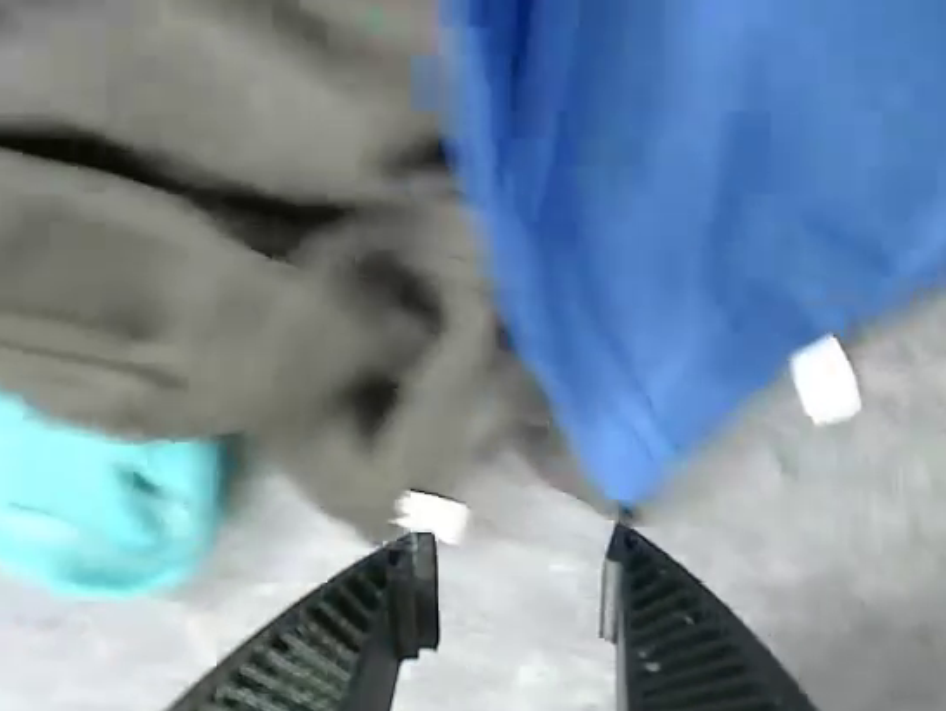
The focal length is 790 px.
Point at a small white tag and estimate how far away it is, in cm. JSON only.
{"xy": [827, 385], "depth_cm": 19.9}
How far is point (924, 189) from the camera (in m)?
0.184
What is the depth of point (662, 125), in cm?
18.1
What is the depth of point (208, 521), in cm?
21.4
